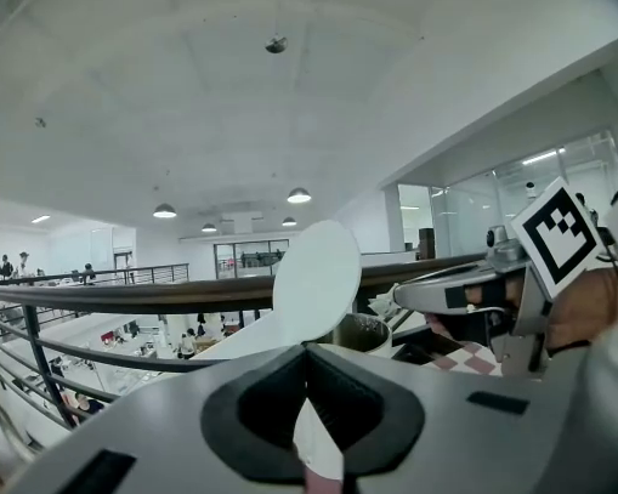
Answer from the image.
### Depth reading at the point at (305,112)? Reply in plain English.
Roughly 2.81 metres from the viewpoint.

### Depth reading at the point at (270,181)? Reply in plain English.
Roughly 4.98 metres from the viewpoint.

### Depth reading at the point at (352,95)? Reply in plain English.
Roughly 2.49 metres from the viewpoint.

### Depth reading at the point at (191,132)? Reply in plain English.
Roughly 2.74 metres from the viewpoint.

### Depth reading at the point at (379,171)? Reply in plain English.
Roughly 2.80 metres from the viewpoint.

### Depth reading at the point at (147,152)? Reply in plain English.
Roughly 2.77 metres from the viewpoint.

